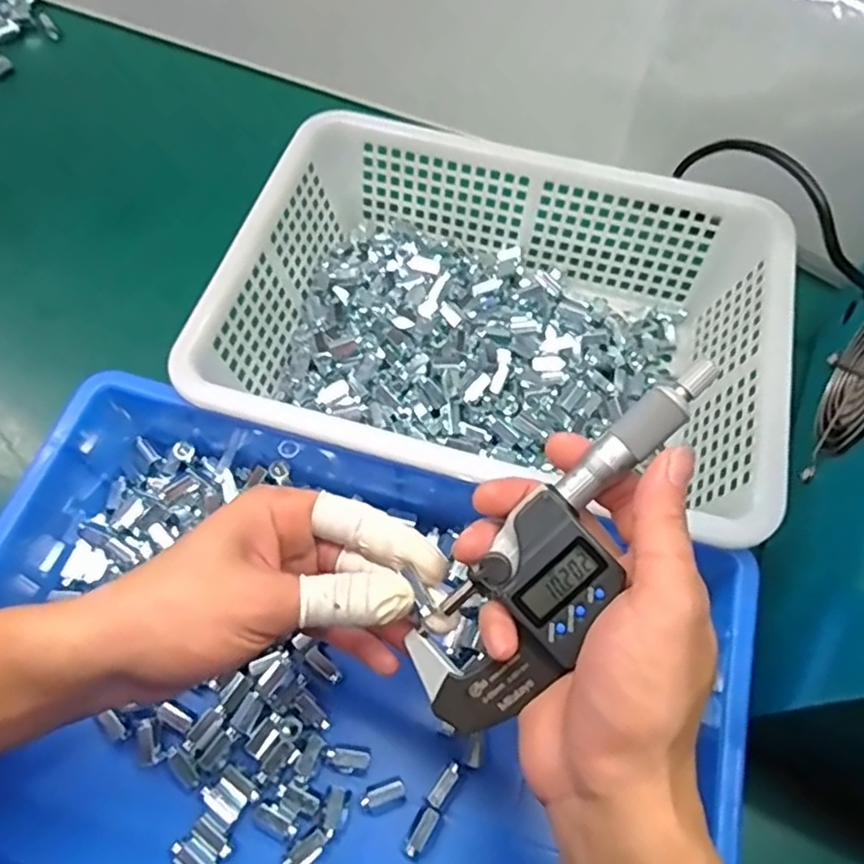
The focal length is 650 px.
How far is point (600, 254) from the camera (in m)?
0.362
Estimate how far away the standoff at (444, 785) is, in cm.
32.0
